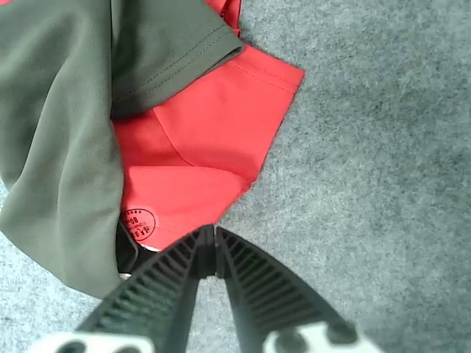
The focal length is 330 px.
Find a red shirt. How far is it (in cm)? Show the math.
Position in the image: (214, 140)
Edge pixels: (123, 197), (293, 96)
Span in the image = sqrt((293 - 123)^2 + (197 - 96)^2) = 198 px
Actual span: about 13.5 cm
Distance from the camera = focal length * actual span / span in the image = 330 * 13.5 / 198 = 22.5 cm
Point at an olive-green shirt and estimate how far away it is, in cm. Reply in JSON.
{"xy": [59, 125], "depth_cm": 20.5}
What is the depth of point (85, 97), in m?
0.195
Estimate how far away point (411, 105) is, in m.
0.231
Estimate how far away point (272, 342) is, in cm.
7.2
